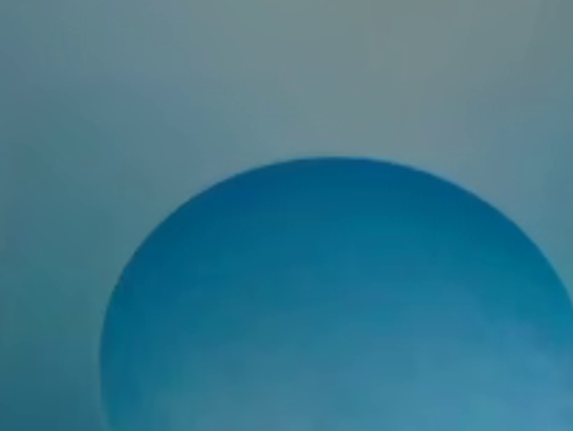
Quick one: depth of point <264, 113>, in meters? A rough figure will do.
approx. 0.08 meters
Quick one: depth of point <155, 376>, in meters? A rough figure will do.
approx. 0.09 meters
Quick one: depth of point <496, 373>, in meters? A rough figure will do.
approx. 0.08 meters
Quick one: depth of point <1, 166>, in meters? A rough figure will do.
approx. 0.08 meters
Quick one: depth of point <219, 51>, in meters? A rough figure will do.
approx. 0.07 meters
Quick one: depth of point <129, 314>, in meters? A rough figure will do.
approx. 0.08 meters
